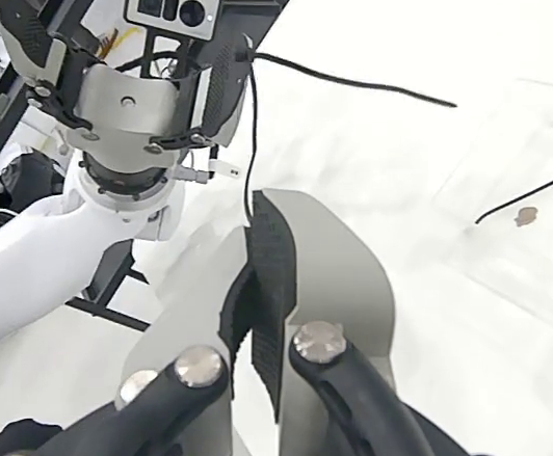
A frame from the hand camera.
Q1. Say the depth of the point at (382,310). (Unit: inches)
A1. 3.7 in

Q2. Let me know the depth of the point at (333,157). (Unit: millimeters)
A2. 426 mm

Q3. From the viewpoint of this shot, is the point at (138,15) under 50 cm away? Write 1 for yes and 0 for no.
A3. 1

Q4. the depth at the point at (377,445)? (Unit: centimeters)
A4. 7.0 cm

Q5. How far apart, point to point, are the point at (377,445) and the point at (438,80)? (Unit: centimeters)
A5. 35.8 cm

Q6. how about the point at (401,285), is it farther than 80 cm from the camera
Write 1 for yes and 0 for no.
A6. 0

